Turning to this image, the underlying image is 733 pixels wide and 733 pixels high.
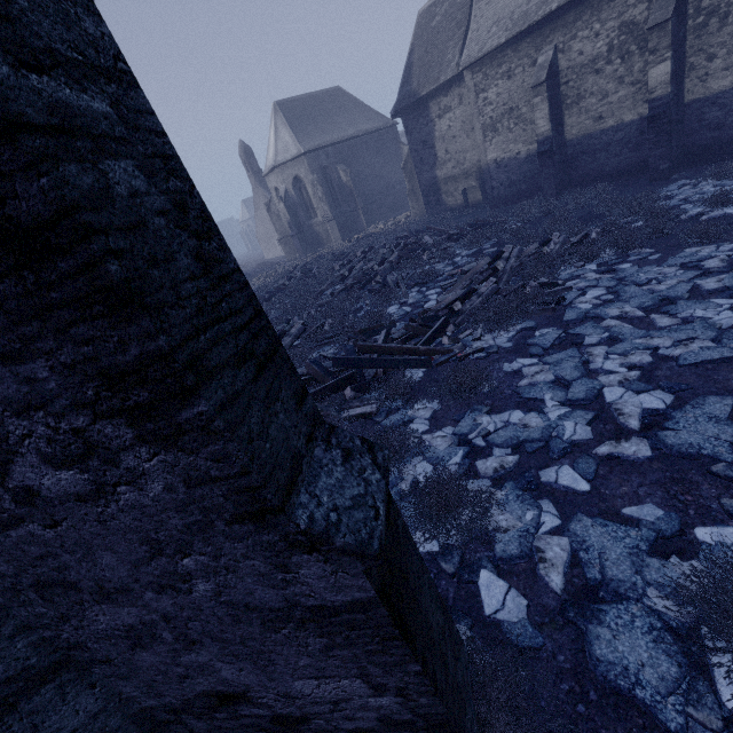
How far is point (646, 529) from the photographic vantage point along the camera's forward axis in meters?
3.14

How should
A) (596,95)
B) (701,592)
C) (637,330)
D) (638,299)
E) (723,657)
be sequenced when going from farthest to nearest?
(596,95) → (638,299) → (637,330) → (701,592) → (723,657)

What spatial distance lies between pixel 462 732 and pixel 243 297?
8.41ft

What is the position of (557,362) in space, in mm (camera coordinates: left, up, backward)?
(-2955, 62, -5680)

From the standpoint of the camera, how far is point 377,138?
3262 centimetres

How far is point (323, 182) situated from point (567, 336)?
1160 inches

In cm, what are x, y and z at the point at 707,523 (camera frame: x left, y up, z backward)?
(-287, -132, -308)

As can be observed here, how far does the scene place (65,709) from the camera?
192 centimetres

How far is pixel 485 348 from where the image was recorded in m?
6.93

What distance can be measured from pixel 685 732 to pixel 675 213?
11727mm

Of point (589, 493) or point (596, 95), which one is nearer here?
point (589, 493)

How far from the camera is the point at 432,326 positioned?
8.29m

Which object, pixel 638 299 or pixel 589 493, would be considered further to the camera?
pixel 638 299

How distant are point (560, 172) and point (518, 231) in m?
6.24

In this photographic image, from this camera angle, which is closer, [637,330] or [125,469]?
[125,469]

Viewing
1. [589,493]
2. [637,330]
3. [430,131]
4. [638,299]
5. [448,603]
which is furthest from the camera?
[430,131]

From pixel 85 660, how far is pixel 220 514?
1.44 meters

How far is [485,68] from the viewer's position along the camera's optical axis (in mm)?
17656

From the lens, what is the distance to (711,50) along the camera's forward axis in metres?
11.9

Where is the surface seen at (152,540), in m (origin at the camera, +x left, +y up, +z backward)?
(0.84, -0.68, -1.44)

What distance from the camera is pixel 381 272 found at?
1518 centimetres

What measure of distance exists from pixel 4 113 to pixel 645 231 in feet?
37.5

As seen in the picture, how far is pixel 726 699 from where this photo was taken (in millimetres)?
2168
